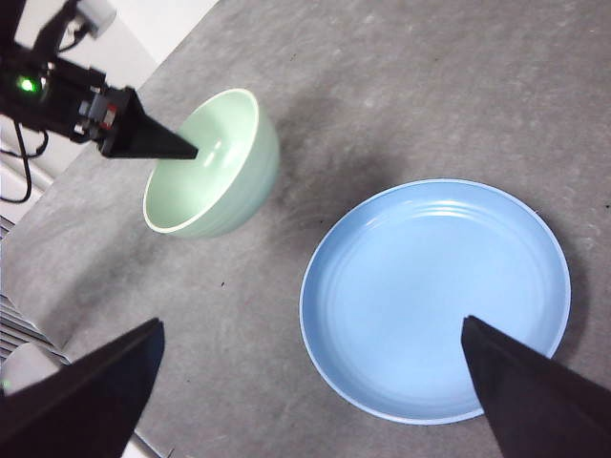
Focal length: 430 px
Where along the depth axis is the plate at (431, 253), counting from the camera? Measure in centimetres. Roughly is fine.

The plate lies at roughly 36 cm from the camera.

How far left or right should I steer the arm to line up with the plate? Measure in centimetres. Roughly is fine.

The sideways correction needed to align the end effector with the plate is 10 cm right.

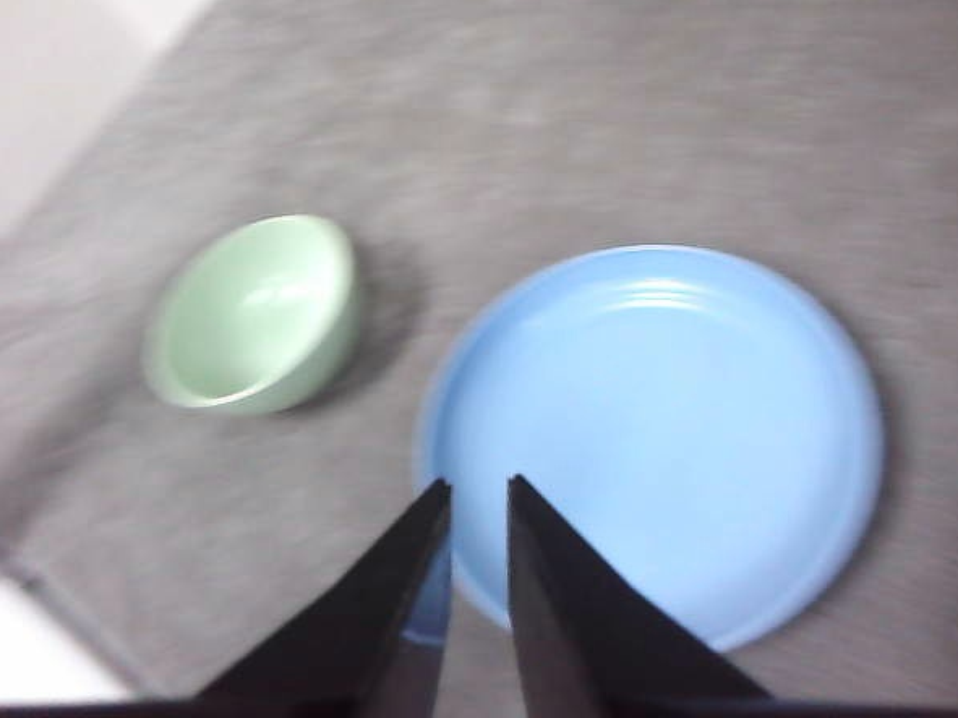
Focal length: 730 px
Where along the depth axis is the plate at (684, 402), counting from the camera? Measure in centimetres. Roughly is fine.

The plate lies at roughly 35 cm from the camera.

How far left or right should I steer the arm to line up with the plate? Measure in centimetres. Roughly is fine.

The sideways correction needed to align the end effector with the plate is 10 cm right.

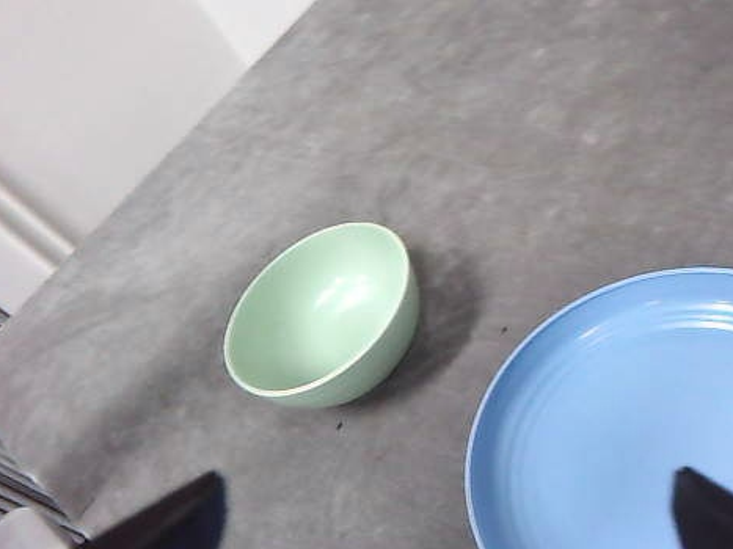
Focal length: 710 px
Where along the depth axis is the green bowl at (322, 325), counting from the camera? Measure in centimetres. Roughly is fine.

The green bowl lies at roughly 51 cm from the camera.

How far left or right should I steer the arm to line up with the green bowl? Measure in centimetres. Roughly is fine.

The sideways correction needed to align the end effector with the green bowl is 9 cm left.

